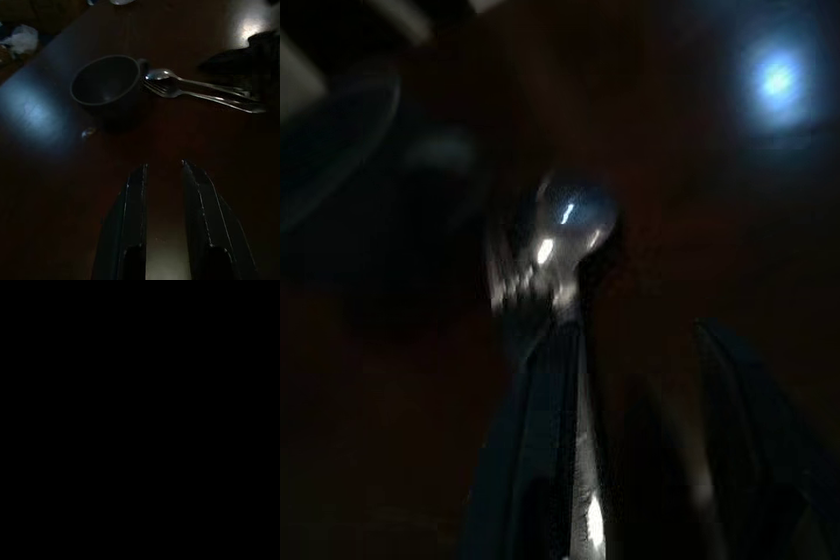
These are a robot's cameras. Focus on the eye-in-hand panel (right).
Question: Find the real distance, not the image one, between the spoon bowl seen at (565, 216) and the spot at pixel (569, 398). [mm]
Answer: 84 millimetres

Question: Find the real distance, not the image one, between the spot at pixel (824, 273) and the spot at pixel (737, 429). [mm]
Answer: 70 millimetres

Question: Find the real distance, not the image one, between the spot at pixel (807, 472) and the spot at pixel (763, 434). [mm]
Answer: 8 millimetres

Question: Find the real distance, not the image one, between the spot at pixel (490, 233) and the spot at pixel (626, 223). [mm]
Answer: 47 millimetres

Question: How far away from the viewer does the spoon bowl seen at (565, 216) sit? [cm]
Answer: 15.4 centimetres

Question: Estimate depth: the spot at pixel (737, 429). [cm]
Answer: 7.7 centimetres

